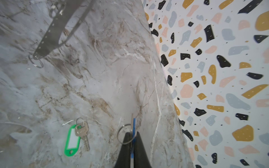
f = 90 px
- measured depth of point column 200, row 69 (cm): 38.1
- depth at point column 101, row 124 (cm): 21.5
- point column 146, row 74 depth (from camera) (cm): 36.8
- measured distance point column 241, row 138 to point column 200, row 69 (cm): 25.0
